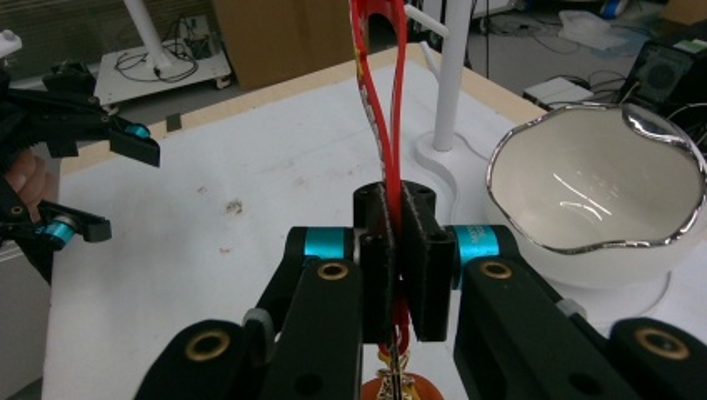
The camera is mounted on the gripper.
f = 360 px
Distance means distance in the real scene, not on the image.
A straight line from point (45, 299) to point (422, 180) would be 1.251 metres long.
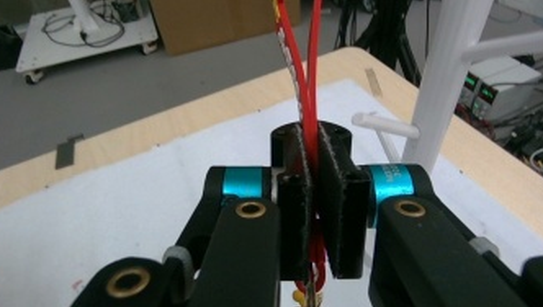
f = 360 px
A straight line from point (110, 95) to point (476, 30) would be 1.653 metres long.
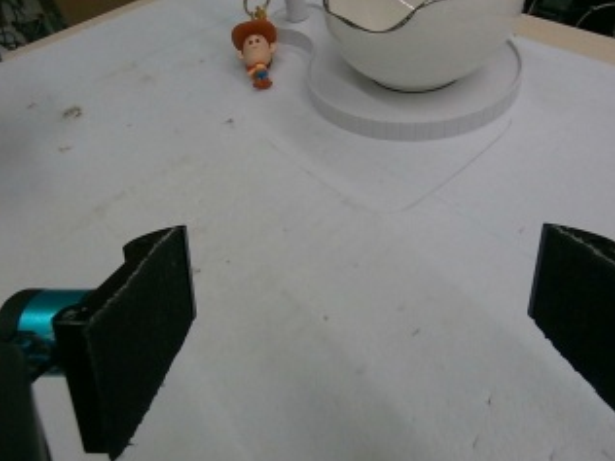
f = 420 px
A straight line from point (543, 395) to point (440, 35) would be 0.199 metres long.
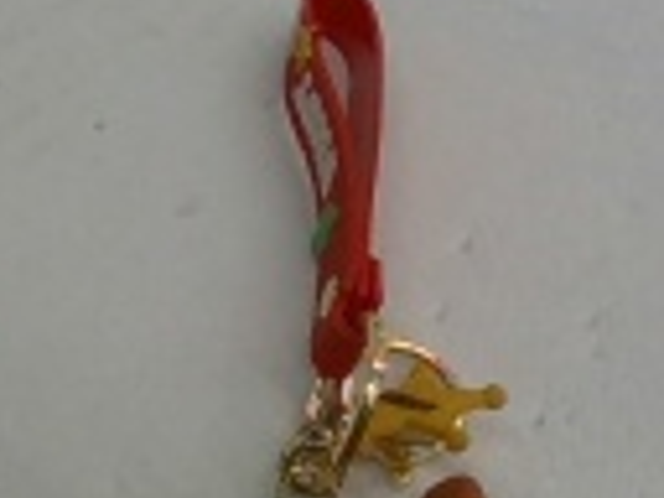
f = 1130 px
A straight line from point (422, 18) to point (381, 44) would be 0.035 metres long.
